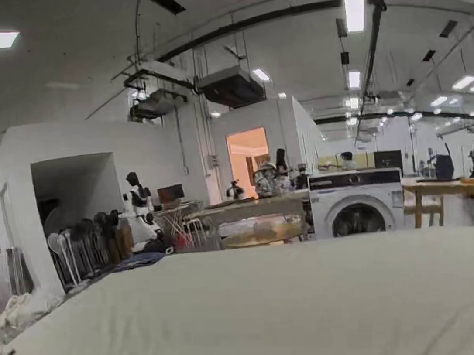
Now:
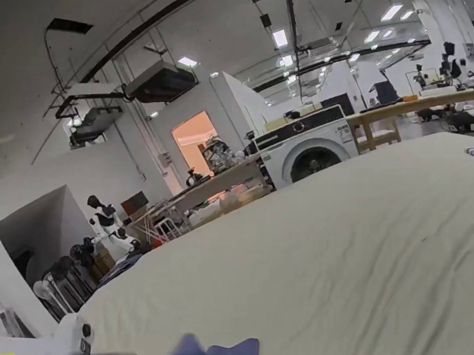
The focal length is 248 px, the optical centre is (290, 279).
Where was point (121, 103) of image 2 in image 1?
[189, 93]
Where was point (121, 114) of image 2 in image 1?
[184, 103]
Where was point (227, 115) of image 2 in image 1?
[282, 138]
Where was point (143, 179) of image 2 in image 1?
[185, 173]
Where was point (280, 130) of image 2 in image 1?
[336, 176]
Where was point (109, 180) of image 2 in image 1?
[154, 163]
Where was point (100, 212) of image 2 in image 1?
[135, 191]
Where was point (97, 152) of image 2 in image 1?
[151, 132]
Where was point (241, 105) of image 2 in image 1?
[299, 132]
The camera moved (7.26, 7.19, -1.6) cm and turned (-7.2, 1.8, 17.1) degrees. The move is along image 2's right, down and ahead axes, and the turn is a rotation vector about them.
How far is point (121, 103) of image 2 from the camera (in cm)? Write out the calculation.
In image 1: (189, 93)
Lens distortion: too large to triangulate
Depth by eye ≈ 418.4 cm
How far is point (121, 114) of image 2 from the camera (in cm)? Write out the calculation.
In image 1: (184, 103)
Lens distortion: too large to triangulate
Depth by eye ≈ 429.7 cm
